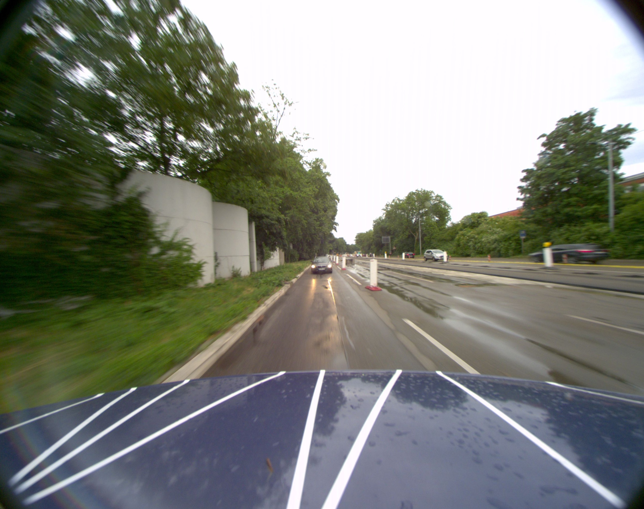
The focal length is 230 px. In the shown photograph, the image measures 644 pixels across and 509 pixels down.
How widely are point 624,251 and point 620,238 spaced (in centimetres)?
144

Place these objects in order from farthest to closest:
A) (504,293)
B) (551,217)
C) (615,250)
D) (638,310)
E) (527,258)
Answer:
(527,258), (551,217), (615,250), (504,293), (638,310)

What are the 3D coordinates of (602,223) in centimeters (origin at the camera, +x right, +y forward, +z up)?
(2358, 1912, 282)

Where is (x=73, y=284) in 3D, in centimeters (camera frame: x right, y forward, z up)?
(-737, 668, -82)

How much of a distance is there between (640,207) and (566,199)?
19.0 feet

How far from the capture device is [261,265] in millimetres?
21451

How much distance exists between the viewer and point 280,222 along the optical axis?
19231 mm

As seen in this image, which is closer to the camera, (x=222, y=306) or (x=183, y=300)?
(x=222, y=306)

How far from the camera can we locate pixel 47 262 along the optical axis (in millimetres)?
5257

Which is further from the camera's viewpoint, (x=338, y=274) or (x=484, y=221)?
(x=484, y=221)

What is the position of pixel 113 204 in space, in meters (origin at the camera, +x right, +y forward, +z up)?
(-6.69, 7.22, 1.67)

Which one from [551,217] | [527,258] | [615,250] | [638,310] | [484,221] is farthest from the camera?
[484,221]

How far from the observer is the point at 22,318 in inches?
234

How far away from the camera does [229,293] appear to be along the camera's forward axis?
28.4ft

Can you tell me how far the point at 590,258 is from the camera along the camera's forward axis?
1485 centimetres

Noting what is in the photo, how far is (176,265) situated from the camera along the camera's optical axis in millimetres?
8447

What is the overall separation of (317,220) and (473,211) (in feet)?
104

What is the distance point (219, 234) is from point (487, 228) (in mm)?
40490

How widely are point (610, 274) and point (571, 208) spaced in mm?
16133

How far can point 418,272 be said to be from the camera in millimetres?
16640

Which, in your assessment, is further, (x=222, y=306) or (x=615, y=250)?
(x=615, y=250)

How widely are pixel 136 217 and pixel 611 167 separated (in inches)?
1494

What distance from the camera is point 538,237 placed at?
2537 centimetres
